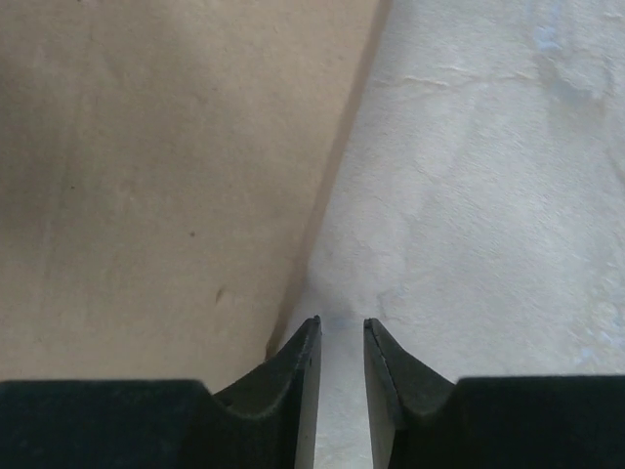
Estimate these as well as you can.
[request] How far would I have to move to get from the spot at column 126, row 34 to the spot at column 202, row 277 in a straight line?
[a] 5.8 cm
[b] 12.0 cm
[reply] [a]
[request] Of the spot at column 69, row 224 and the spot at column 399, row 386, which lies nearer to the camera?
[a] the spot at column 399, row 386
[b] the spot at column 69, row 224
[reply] [a]
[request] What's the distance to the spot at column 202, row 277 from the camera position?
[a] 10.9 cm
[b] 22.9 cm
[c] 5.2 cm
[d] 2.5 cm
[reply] [a]
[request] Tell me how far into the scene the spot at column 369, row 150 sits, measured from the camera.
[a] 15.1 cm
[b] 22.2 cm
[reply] [a]
